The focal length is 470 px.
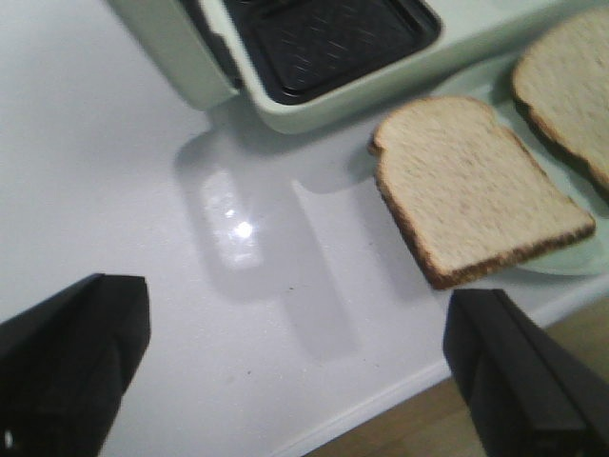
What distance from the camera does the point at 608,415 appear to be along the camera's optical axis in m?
0.069

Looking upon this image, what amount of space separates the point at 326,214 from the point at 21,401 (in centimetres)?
28.6

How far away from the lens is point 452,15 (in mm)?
345

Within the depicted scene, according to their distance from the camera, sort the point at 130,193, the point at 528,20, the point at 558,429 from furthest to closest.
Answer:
the point at 130,193, the point at 528,20, the point at 558,429

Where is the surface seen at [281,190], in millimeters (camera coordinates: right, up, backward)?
(-19, 13, -365)

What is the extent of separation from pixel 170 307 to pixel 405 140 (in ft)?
0.669

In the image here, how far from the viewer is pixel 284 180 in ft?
1.212

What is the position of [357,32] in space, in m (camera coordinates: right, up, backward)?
(0.040, 0.134, -0.359)

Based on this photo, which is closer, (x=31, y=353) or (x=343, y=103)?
(x=31, y=353)

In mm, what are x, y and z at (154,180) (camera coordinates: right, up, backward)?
(-127, 23, -394)

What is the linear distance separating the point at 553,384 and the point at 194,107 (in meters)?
0.258

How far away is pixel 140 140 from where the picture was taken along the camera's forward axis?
1.376ft

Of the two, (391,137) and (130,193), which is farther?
(130,193)

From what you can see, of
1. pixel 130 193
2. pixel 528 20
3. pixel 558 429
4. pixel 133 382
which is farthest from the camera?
pixel 130 193

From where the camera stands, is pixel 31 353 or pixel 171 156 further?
pixel 171 156

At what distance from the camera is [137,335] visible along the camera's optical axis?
0.095 meters

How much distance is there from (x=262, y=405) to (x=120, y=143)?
263mm

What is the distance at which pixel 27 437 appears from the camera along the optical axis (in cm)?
6.7

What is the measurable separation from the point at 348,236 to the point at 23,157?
0.316m

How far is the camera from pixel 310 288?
321mm

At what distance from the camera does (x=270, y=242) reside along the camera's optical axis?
13.56 inches

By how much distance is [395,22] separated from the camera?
1.167 feet

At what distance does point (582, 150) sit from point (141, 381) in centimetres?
33.1
